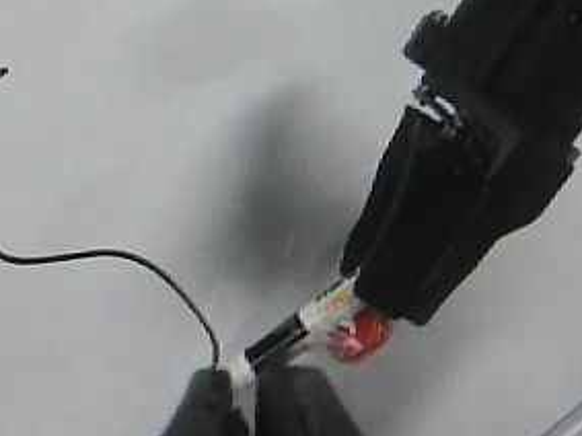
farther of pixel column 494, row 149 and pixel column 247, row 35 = Pixel column 247, row 35
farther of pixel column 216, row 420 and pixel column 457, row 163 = Pixel column 457, row 163
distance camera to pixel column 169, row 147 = 419 millimeters
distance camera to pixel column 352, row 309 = 395 millimeters
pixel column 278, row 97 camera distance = 446 millimeters
